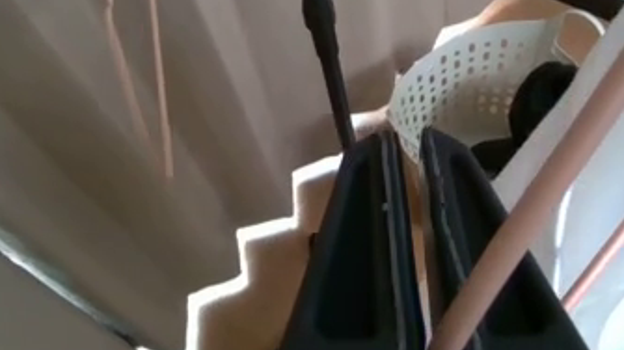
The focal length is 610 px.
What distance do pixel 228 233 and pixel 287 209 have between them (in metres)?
0.155

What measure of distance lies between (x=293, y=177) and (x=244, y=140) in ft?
0.655

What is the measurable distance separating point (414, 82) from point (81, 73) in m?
0.743

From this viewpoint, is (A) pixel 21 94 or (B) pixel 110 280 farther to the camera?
(B) pixel 110 280

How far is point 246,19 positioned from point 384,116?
1.663 feet

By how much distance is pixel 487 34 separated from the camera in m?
1.257

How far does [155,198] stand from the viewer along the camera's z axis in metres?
0.965

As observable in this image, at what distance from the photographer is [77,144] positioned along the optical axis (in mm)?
811

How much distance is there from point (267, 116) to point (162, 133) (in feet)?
0.703

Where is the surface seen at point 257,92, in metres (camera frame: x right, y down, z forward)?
(-0.086, -0.137, 1.012)

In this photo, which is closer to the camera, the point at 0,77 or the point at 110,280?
the point at 0,77

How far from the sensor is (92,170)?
0.851m

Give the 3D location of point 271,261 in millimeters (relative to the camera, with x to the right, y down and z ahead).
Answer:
(-87, 191, 1347)

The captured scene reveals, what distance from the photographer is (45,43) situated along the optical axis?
2.327ft

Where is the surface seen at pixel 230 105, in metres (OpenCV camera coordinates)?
(-0.128, -0.111, 0.979)

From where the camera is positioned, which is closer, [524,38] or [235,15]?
[235,15]

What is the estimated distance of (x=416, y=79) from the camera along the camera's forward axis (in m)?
1.297

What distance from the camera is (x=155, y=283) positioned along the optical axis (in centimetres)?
107.3

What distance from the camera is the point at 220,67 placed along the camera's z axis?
92.4cm

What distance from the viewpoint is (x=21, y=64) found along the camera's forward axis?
27.53 inches

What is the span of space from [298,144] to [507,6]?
2.579ft
